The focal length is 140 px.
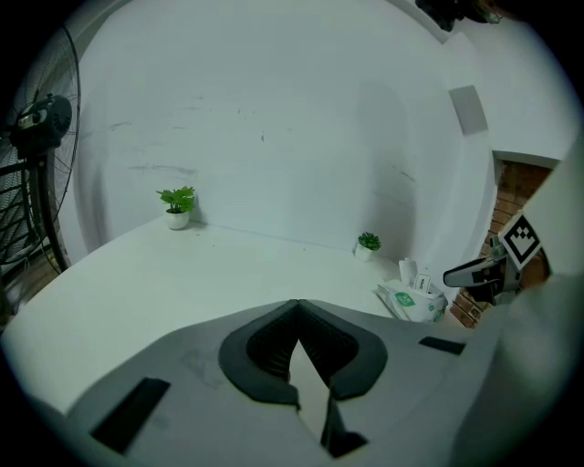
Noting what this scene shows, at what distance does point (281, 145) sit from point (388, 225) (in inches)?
16.27

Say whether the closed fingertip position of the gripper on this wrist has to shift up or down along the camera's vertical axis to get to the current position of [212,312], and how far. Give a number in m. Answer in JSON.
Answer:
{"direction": "down", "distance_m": 0.037}

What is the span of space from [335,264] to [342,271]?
0.098 feet

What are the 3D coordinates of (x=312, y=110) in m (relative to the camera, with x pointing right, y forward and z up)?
(0.045, 0.273, 0.309)

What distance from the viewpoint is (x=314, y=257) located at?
0.33m

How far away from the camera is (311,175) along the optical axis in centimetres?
33.3

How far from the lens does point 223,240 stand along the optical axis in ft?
0.96

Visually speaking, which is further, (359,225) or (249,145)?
(359,225)

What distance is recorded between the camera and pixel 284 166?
318mm

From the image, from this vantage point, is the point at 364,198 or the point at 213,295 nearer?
the point at 213,295

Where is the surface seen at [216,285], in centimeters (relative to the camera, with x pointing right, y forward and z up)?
(-11.0, 17.3, -7.2)

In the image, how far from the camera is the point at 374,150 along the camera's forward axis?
0.33 meters

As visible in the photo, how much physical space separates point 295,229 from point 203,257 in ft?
0.77

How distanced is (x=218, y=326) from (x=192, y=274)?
0.505 ft

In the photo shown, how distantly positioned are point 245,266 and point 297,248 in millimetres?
154

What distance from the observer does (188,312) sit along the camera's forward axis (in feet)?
0.40

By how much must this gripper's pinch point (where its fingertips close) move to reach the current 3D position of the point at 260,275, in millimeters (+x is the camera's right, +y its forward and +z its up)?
(-65, 112, -15)

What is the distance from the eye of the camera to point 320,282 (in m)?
0.24

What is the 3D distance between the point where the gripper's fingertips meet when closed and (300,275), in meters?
0.14

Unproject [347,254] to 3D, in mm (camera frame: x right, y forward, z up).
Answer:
(162, 405, -60)

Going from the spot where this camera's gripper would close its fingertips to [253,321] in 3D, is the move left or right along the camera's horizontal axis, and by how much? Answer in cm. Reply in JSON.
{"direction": "left", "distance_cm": 3.3}

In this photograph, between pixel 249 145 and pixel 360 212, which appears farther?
pixel 360 212

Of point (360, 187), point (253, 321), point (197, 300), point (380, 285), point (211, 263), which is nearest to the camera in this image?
point (253, 321)

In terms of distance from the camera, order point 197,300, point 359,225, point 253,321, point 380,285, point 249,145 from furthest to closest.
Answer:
point 359,225, point 249,145, point 380,285, point 197,300, point 253,321

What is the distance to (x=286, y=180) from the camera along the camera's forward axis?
331 mm

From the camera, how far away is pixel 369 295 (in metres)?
0.23

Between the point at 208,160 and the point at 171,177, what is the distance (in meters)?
0.12
